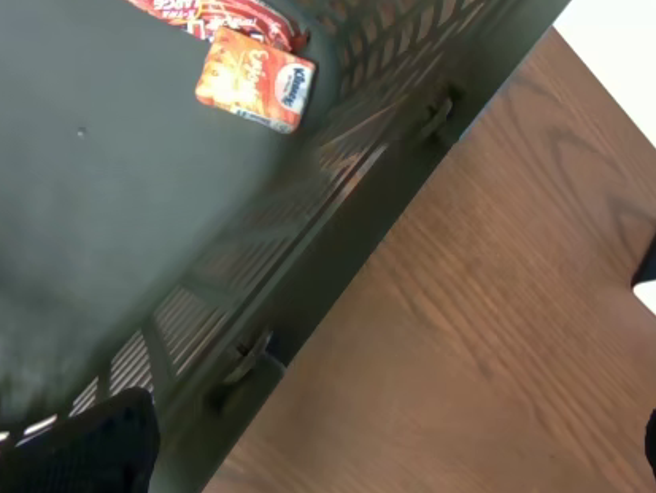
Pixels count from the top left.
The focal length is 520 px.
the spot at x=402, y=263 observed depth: 18.4 in
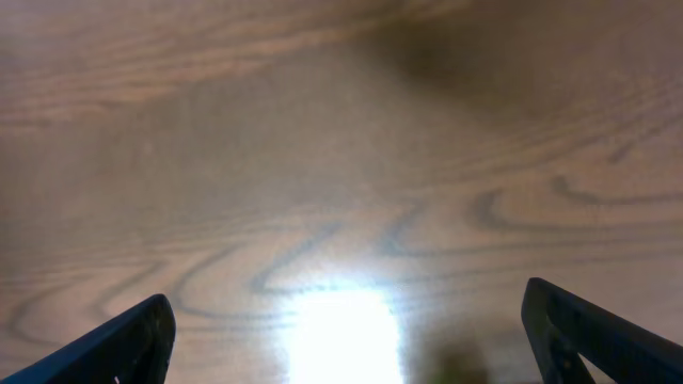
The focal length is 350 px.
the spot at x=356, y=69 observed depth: 13.8 in
